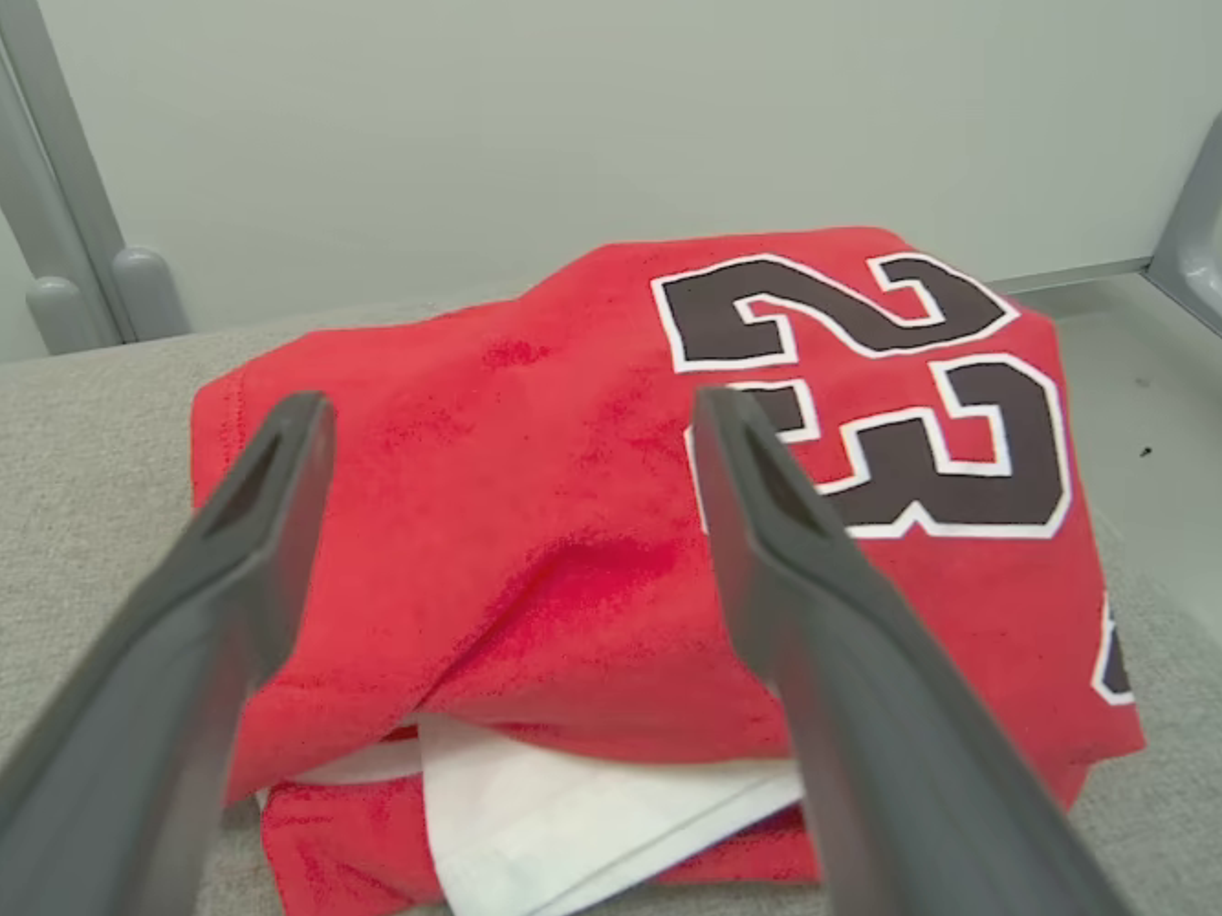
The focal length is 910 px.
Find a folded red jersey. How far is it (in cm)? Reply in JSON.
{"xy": [556, 568], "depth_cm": 18.6}
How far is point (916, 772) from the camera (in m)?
0.062
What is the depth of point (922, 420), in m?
0.192
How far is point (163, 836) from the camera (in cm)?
5.8
